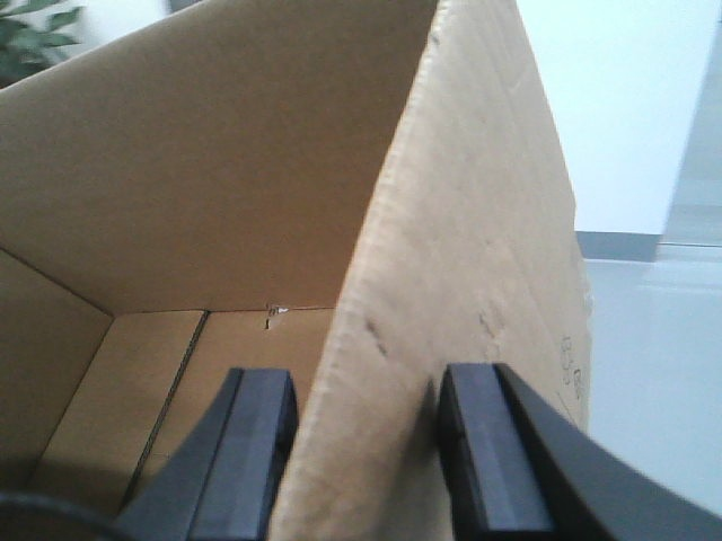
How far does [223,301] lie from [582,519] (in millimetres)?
369

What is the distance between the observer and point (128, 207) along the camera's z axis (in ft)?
1.083

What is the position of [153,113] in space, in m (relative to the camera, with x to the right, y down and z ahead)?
(-0.092, -0.061, 0.249)

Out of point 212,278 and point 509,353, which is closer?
point 509,353

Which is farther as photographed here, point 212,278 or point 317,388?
point 212,278

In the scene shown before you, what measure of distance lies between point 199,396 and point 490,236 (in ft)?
1.010

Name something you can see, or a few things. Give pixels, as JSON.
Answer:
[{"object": "plain white wall", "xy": [632, 102]}, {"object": "grey skirting strip", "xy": [621, 244]}]

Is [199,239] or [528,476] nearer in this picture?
[528,476]

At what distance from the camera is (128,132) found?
26.6 centimetres

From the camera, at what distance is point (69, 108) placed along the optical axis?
0.259 metres

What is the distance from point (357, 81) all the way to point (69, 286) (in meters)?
0.335

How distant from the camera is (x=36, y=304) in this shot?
0.419m

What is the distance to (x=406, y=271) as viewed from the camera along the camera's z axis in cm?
10.2

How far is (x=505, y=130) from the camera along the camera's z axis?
0.521ft

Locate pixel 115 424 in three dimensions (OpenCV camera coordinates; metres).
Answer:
(-0.177, 0.125, 0.407)

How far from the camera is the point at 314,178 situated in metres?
0.272

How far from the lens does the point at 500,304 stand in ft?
0.494

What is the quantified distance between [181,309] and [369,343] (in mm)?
378
